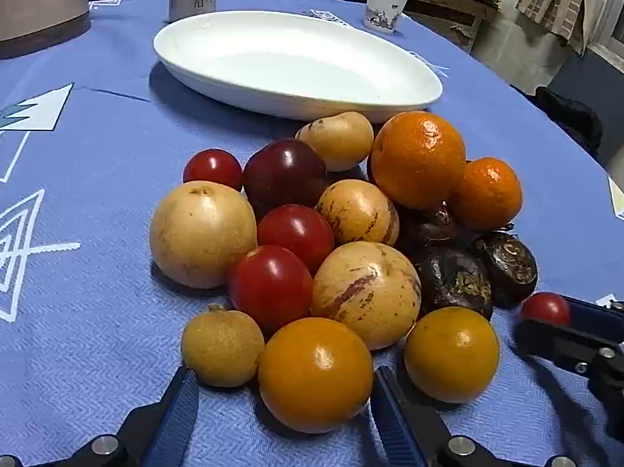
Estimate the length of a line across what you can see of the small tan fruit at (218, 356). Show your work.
Actual span ≈ 2.6 cm
Edges: (212, 385), (230, 311)
Apparent span = √((230 - 212)² + (385 - 311)²) = 76 px
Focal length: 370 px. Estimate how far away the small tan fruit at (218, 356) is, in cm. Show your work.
Distance from the camera = focal length × actual span / apparent span = 370 × 2.6 / 76 = 12.7 cm
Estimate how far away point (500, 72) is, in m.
1.364
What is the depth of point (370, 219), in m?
0.154
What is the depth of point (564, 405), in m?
0.136
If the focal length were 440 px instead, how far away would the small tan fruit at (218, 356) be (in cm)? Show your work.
Distance from the camera = focal length × actual span / apparent span = 440 × 2.6 / 76 = 15.1 cm
